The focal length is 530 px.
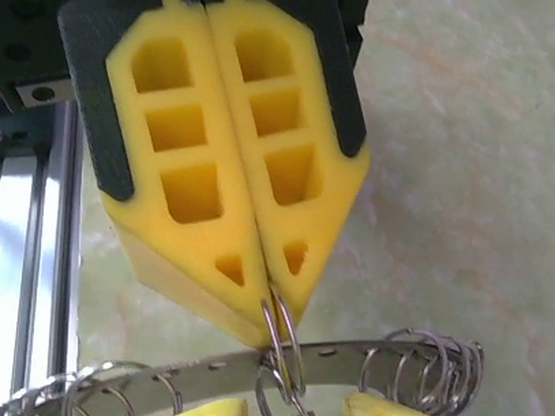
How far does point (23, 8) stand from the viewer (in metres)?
0.115

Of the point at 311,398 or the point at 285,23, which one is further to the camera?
the point at 311,398

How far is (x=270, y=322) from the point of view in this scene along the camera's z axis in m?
0.094

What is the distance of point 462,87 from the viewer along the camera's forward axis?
0.436 meters

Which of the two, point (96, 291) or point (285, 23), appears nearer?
point (285, 23)

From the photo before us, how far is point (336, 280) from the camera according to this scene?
333mm

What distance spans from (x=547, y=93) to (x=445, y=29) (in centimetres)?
10.5

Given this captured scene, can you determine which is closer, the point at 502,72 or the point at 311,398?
the point at 311,398

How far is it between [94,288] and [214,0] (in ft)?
0.827

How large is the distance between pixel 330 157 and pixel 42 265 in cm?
27.4

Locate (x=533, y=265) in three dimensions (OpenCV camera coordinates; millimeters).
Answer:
(172, 38, 351)

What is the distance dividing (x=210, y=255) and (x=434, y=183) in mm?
314

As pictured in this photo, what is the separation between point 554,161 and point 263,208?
373 mm

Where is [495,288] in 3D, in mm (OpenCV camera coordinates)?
(141, 52, 339)

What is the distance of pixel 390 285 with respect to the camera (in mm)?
334

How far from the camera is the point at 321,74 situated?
0.337 feet

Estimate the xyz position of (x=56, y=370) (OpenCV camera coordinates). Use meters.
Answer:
(-0.122, 0.089, 0.292)

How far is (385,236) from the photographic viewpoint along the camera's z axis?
353 mm

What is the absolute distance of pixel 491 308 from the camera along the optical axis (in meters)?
0.331

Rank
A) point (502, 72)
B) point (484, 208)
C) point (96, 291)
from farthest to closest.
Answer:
point (502, 72) → point (484, 208) → point (96, 291)

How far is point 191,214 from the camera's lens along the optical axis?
0.104m

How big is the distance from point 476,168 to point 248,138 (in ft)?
1.086

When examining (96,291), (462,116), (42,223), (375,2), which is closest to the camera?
(96,291)
